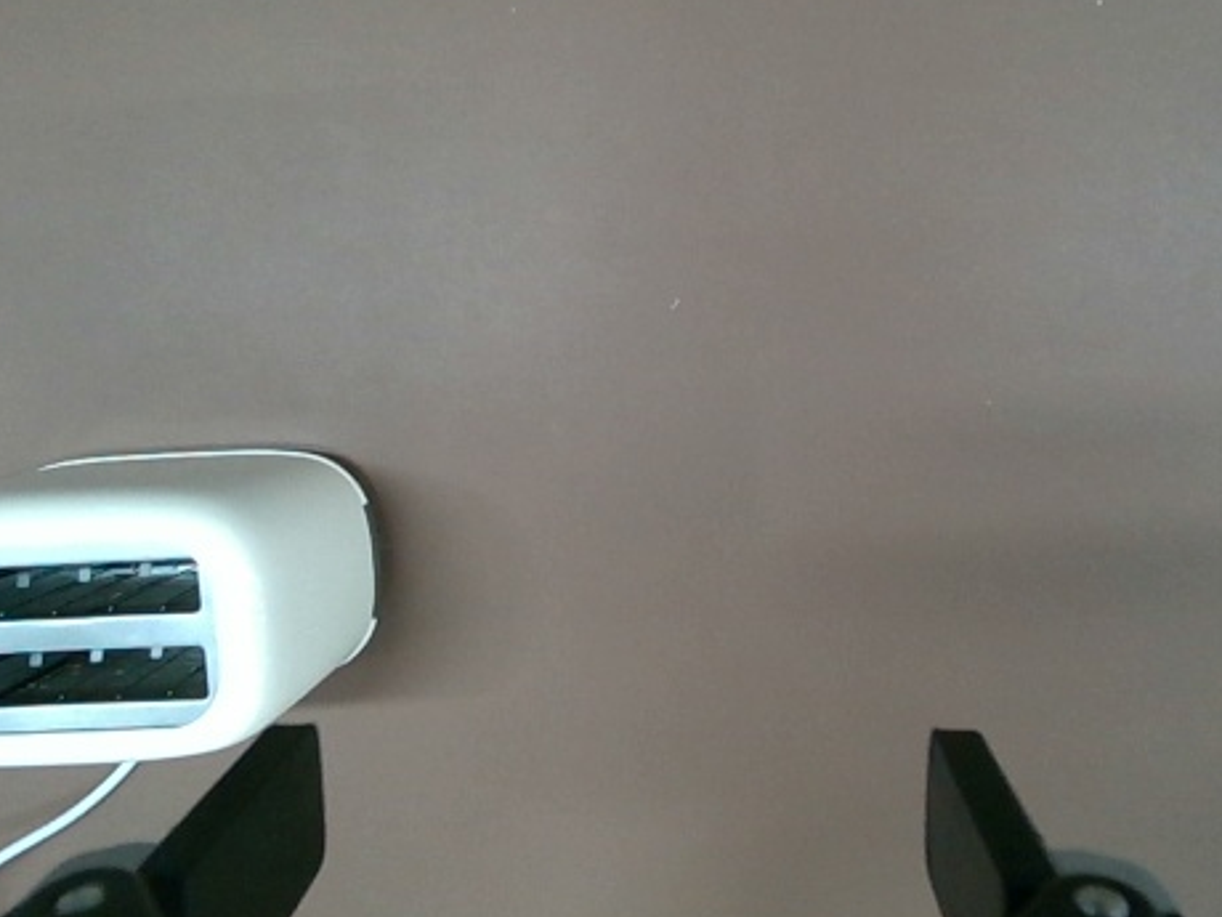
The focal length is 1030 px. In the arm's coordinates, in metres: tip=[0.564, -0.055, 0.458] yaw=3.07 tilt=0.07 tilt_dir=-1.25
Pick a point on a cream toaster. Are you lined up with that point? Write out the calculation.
Cream toaster: at (99, 617)
Where the gripper would land: (693, 485)
Error right in the image ≈ -0.287 m
Error up in the image ≈ -0.048 m
Image right, in the arm's axes = (cos(yaw), sin(yaw)) = (cos(3.07), sin(3.07)) = (-0.997, 0.072)
Image up, in the arm's axes = (-sin(yaw), cos(yaw)) = (-0.072, -0.997)
Move = error right × image right + error up × image up = -0.287 × (-0.997, 0.072) + (-0.048) × (-0.072, -0.997) = (0.290, 0.027) m
Goal = tip + move = (0.564, -0.055) + (0.290, 0.027) = (0.854, -0.028) m
Distance to move = √(0.290² + 0.027²) = 0.291 m
Lined up (within 0.02 m)? 0.291 ≥ 0.02, so no
